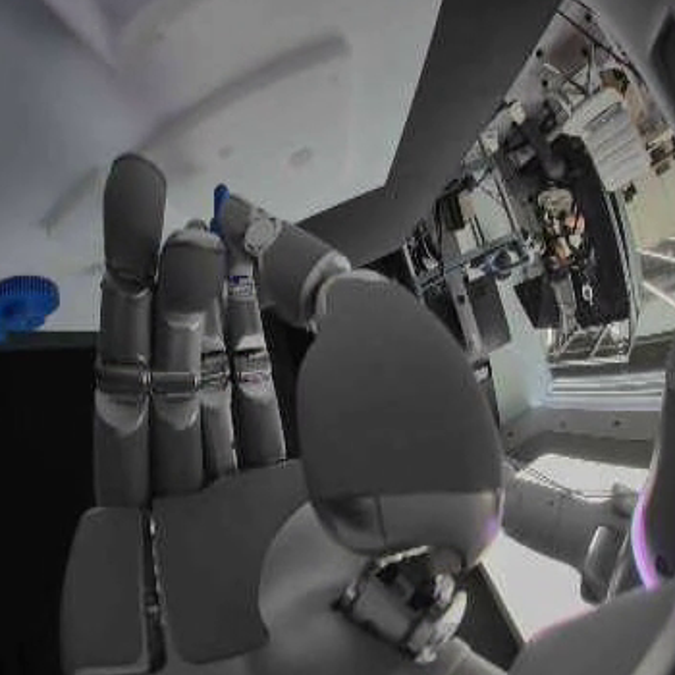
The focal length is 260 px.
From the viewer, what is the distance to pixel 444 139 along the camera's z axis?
0.214m

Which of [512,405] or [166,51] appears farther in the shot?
[512,405]

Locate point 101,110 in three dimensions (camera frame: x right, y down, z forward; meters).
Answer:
(-0.086, -0.069, 0.054)

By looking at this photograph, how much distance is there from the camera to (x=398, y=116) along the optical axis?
0.152 metres

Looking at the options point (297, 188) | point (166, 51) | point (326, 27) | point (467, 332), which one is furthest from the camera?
point (467, 332)

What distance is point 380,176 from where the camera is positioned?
0.753 feet

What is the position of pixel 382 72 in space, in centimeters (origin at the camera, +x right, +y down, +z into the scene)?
(2.9, -11.0, 10.9)

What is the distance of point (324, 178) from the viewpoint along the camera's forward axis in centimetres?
18.9

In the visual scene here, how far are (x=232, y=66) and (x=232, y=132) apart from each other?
0.032m

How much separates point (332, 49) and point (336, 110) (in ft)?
0.123

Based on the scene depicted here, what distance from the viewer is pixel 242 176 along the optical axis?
13.8 centimetres

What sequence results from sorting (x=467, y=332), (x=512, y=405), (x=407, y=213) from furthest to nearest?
(x=512, y=405) > (x=467, y=332) > (x=407, y=213)

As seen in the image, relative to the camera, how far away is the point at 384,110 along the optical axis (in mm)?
140

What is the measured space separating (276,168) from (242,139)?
3.9 cm

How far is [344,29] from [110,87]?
0.310 ft

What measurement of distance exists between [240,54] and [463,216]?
149.2cm

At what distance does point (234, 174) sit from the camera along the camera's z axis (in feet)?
0.436

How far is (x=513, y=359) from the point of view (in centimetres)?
327.4

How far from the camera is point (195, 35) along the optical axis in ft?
0.178

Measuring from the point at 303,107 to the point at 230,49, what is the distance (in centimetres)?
5.0

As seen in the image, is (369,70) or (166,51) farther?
(369,70)

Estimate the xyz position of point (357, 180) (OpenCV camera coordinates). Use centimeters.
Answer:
(2.2, -11.3, 21.9)

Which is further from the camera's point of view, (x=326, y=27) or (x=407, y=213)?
(x=407, y=213)
